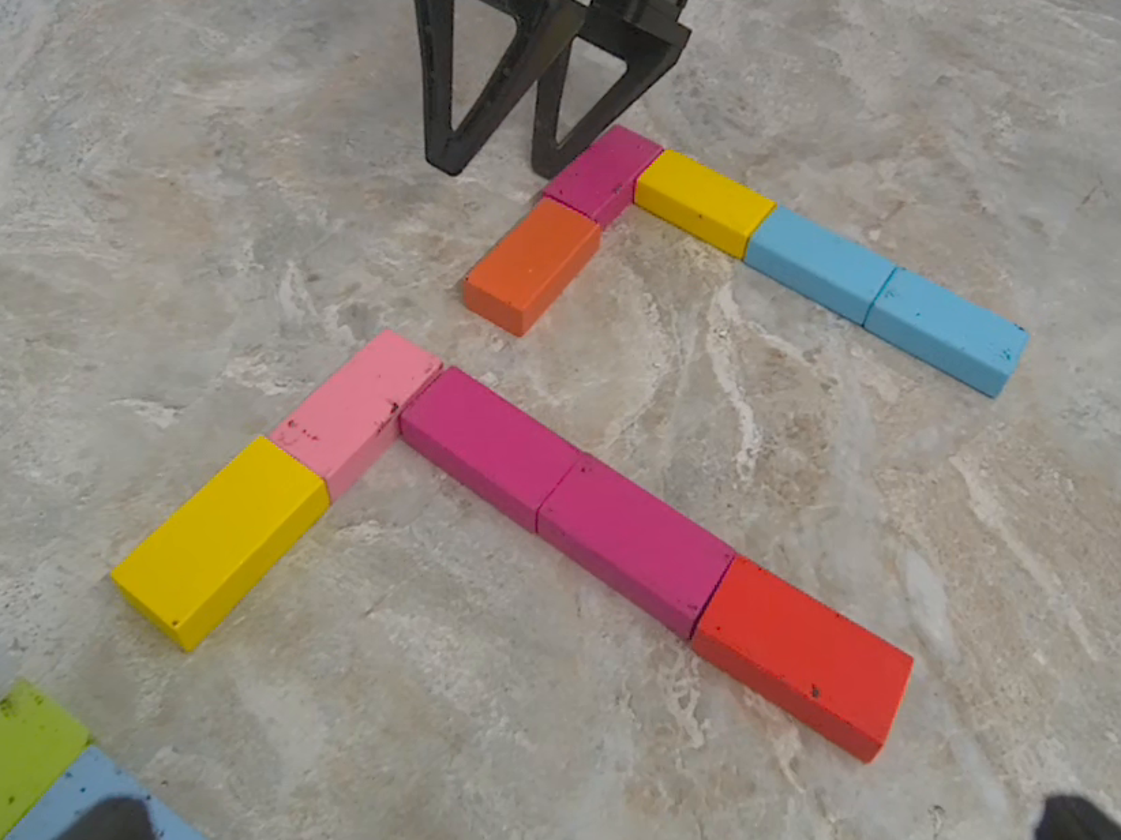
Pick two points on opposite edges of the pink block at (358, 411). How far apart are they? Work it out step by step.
Actual size ≈ 5.6 cm
Edges: (304, 466), (421, 349)
Size in pixels = √((421 - 304)² + (466 - 349)²) = 165 px
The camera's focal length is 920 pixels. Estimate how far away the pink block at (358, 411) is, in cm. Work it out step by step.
Distance from the camera = focal length × actual size / size in pixels = 920 × 5.6 / 165 = 31.2 cm
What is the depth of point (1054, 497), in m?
0.33
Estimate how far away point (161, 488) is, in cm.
31.2
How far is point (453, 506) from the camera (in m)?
0.32
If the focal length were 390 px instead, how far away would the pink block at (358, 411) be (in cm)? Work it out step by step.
Distance from the camera = focal length × actual size / size in pixels = 390 × 5.6 / 165 = 13.2 cm
